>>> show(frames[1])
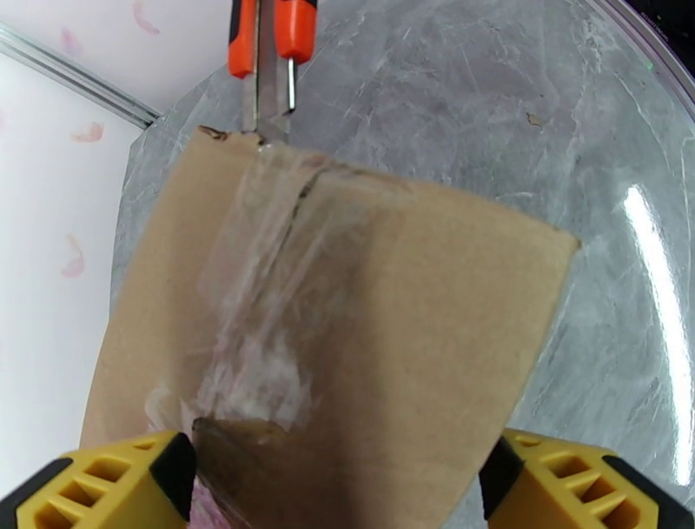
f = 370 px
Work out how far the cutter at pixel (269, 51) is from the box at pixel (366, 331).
8.8 cm
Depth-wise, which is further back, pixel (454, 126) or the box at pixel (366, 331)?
Pixel (454, 126)
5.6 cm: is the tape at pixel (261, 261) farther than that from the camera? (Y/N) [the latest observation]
Y
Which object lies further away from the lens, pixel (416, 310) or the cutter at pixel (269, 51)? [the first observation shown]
The cutter at pixel (269, 51)
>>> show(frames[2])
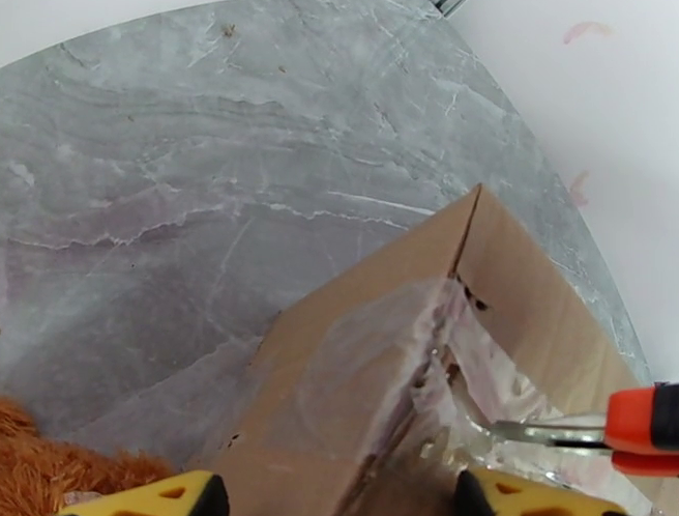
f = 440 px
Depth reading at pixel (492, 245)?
12.1 cm
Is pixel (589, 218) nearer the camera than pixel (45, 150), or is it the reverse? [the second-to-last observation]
Pixel (589, 218)
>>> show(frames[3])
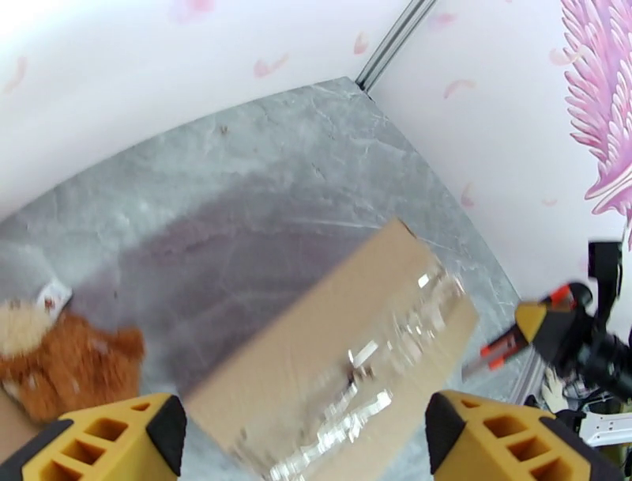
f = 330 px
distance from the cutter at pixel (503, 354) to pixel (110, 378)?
37.3 cm
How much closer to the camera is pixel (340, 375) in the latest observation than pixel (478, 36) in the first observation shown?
5.0 cm
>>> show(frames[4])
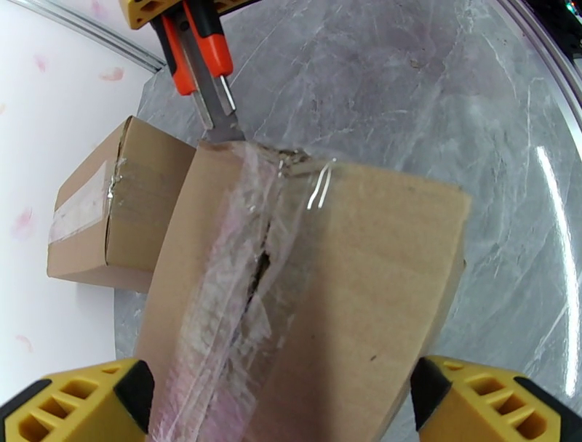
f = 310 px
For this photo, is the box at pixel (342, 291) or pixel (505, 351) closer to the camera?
The box at pixel (342, 291)
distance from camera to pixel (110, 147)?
22.6 cm
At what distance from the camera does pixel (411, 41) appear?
26.9 cm
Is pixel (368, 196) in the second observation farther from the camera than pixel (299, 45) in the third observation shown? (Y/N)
N
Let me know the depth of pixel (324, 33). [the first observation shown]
36.2 cm
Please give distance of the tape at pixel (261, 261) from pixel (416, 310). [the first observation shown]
4.2 cm
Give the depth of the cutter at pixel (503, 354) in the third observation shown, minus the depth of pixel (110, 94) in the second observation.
5.2 cm
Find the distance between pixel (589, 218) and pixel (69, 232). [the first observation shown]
60.4 cm
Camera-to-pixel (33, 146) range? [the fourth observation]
39.1 cm
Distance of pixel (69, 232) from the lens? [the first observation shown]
42.1 cm
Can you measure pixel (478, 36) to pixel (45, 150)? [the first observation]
60.2 cm
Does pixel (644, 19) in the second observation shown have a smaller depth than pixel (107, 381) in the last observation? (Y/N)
N
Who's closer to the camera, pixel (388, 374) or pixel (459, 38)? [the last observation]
Pixel (388, 374)
